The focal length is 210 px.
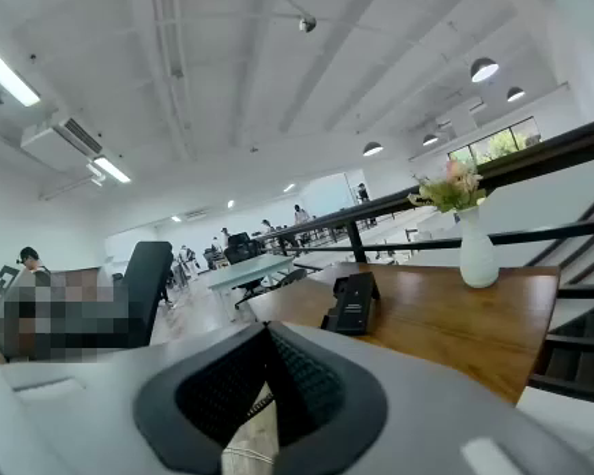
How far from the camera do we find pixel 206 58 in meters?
2.439

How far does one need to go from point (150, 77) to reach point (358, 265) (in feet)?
12.974

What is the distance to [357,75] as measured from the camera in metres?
3.852

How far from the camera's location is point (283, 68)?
331.3cm

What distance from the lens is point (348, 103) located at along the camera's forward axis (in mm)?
4779

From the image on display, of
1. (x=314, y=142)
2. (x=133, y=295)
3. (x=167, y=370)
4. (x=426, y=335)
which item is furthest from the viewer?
(x=314, y=142)

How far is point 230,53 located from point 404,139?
19.663 feet

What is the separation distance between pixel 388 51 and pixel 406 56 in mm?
455

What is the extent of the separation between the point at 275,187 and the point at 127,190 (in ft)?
13.974

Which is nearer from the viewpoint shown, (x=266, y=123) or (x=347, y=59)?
(x=347, y=59)

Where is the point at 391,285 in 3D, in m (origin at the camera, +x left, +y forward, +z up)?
(-0.387, 0.822, -0.199)

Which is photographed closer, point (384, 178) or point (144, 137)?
point (144, 137)

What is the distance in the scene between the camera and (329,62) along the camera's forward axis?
326.3 centimetres

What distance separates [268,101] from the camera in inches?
161.83

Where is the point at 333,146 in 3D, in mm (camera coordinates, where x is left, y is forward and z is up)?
(-1179, 6031, 2769)

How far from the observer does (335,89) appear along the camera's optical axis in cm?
420.2

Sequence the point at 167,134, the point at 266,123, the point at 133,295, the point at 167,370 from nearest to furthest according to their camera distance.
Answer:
the point at 167,370, the point at 133,295, the point at 167,134, the point at 266,123

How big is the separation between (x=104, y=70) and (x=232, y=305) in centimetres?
482.2

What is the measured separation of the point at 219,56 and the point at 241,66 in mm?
483

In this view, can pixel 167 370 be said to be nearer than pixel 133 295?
Yes

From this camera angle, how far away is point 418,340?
0.466 m

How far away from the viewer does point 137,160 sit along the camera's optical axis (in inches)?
163.50

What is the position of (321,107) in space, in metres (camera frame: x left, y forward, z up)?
(-0.699, 4.730, 3.301)
